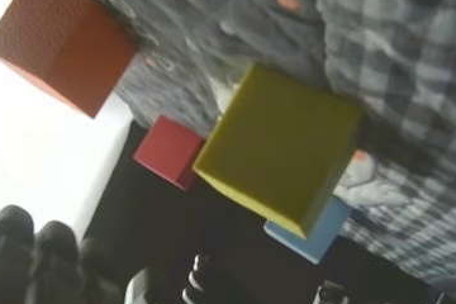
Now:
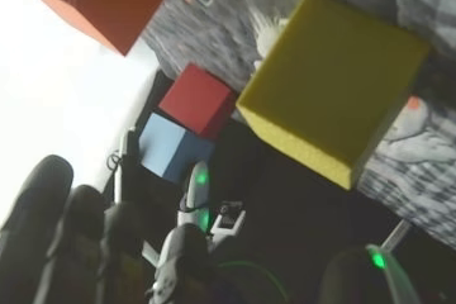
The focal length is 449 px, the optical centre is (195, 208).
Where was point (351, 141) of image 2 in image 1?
[298, 199]
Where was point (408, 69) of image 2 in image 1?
[344, 132]
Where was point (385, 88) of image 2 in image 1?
[325, 151]
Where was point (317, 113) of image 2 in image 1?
[265, 176]
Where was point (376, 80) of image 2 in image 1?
[317, 144]
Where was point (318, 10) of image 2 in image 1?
[262, 82]
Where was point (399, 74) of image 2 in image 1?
[337, 137]
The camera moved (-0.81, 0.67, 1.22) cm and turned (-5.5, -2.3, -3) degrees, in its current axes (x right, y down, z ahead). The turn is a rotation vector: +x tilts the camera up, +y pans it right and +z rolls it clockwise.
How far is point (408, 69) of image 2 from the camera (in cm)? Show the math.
Match in image 1: (344, 132)
Lens distortion: too large to triangulate
Estimated depth ~ 14.4 cm
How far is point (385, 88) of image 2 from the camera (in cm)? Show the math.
Match in image 1: (325, 151)
Lens distortion: too large to triangulate
Estimated depth ~ 14.7 cm
